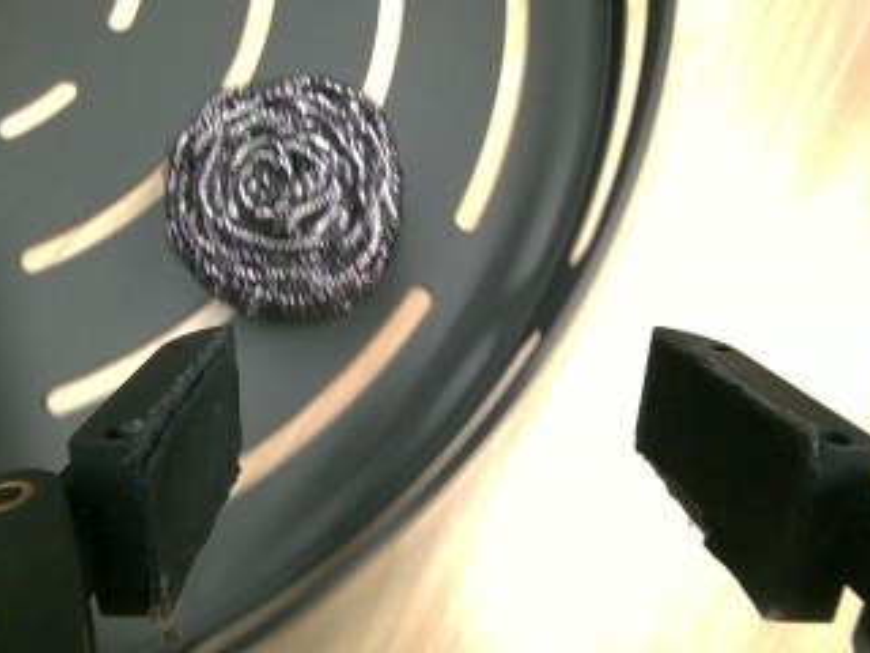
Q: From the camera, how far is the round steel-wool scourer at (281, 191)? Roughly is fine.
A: 13 centimeters or so.
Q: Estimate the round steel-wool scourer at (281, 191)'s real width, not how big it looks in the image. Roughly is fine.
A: Probably around 5 centimeters.
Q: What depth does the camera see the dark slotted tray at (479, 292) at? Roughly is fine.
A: Roughly 17 centimeters from the viewpoint.
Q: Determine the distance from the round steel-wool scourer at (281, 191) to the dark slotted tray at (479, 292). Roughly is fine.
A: Roughly 7 centimeters.
